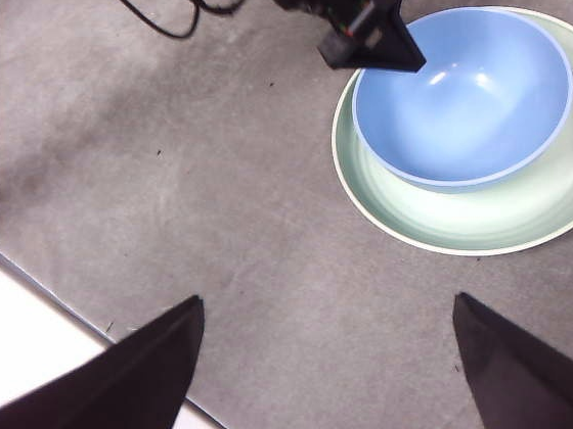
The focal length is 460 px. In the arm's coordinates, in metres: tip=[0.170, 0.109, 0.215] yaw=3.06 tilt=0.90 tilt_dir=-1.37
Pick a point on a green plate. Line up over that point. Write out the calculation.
Green plate: pixel (521, 212)
Spot straight below the gripper: (431, 386)
Offset right in the picture ≈ 0.070 m
Offset up in the picture ≈ 0.107 m
Picture right, in the arm's axes = (cos(yaw), sin(yaw)) = (cos(3.06), sin(3.06)) = (-0.997, 0.082)
Picture up, in the arm's axes = (-sin(yaw), cos(yaw)) = (-0.082, -0.997)
Move = offset right × picture right + offset up × picture up = 0.070 × (-0.997, 0.082) + 0.107 × (-0.082, -0.997) = (-0.079, -0.101) m
New position = tip + move = (0.170, 0.109) + (-0.079, -0.101) = (0.091, 0.008) m
Distance to move = √((-0.079)² + (-0.101)²) = 0.128 m
Lined up already (within 0.02 m)? 0.128 ≥ 0.02, so no
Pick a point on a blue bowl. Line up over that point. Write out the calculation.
Blue bowl: pixel (457, 124)
Spot straight below the gripper: (431, 386)
Offset right in the picture ≈ 0.038 m
Offset up in the picture ≈ 0.188 m
Picture right, in the arm's axes = (cos(yaw), sin(yaw)) = (cos(3.06), sin(3.06)) = (-0.997, 0.082)
Picture up, in the arm's axes = (-sin(yaw), cos(yaw)) = (-0.082, -0.997)
Move = offset right × picture right + offset up × picture up = 0.038 × (-0.997, 0.082) + 0.188 × (-0.082, -0.997) = (-0.053, -0.184) m
New position = tip + move = (0.170, 0.109) + (-0.053, -0.184) = (0.117, -0.075) m
Distance to move = √((-0.053)² + (-0.184)²) = 0.191 m
Lined up already (within 0.02 m)? 0.191 ≥ 0.02, so no
